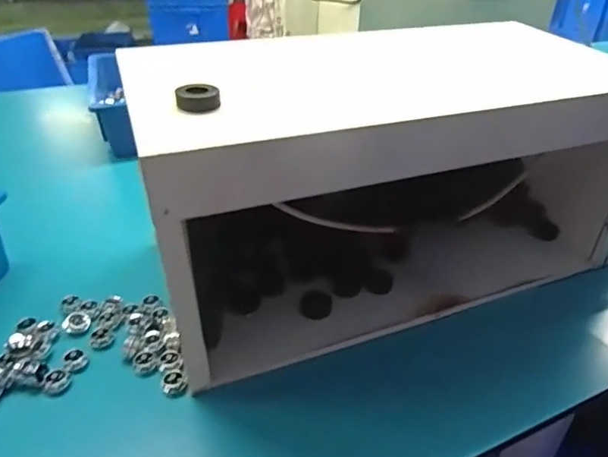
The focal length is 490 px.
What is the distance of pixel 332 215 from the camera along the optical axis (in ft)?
2.104

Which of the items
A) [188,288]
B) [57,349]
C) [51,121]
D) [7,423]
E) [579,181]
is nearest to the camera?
[188,288]

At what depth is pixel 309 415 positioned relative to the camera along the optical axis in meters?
0.566

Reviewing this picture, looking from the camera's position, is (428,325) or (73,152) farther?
(73,152)

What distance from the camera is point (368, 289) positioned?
0.645m

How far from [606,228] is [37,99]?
1.334 metres

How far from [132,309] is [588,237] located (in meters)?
0.635

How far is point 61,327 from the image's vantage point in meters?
0.596

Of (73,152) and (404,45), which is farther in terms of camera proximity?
(73,152)

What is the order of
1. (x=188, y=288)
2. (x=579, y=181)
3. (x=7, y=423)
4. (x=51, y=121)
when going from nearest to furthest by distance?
1. (x=188, y=288)
2. (x=7, y=423)
3. (x=579, y=181)
4. (x=51, y=121)

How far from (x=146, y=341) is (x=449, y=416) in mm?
357

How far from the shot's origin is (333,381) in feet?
1.869

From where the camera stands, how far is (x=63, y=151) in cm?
140.8

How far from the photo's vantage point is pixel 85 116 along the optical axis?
55.88 inches

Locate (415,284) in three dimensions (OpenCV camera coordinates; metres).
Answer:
(0.157, 0.078, 0.672)

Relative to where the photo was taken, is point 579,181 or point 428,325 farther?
point 579,181

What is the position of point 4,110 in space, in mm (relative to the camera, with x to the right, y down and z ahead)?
(-732, -291, 1255)

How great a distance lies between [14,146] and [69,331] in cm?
90.1

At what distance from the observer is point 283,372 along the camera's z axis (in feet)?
1.834

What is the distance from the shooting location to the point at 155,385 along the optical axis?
0.542m

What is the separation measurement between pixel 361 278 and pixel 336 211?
0.315 feet

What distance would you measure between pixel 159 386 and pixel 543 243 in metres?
0.586

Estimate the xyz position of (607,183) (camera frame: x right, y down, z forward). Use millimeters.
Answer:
(425, -63, 648)
